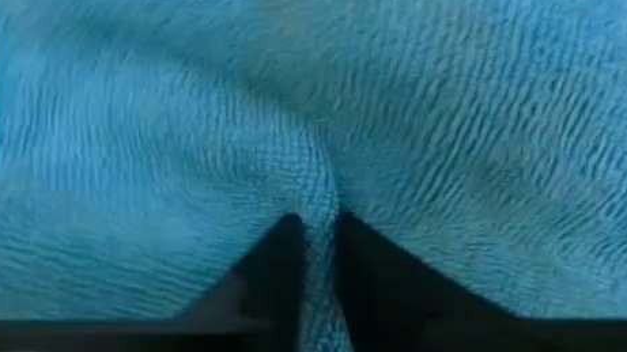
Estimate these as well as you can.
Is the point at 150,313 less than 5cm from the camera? no
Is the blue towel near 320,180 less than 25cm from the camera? yes
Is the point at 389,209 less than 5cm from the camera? no
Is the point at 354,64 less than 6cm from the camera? no
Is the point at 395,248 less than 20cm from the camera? yes
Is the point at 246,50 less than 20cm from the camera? yes
